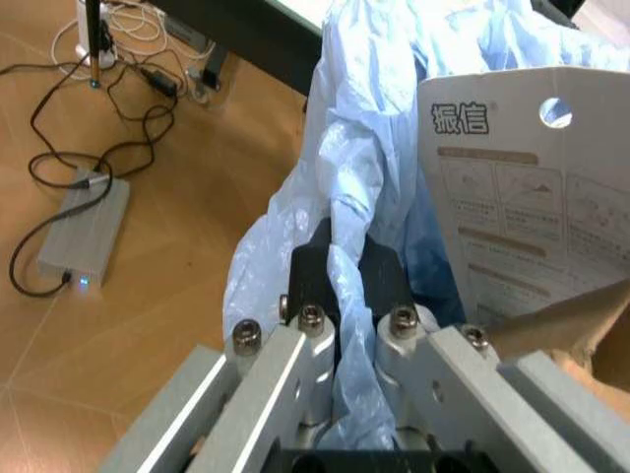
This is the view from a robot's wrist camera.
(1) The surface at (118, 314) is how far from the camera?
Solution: About 31.2 inches.
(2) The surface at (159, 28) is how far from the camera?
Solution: About 55.1 inches.
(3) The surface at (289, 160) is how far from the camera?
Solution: About 53.6 inches.
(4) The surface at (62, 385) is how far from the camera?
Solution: About 26.7 inches.
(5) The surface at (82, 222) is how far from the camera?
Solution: About 32.1 inches.
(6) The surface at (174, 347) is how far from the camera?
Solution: About 32.0 inches.
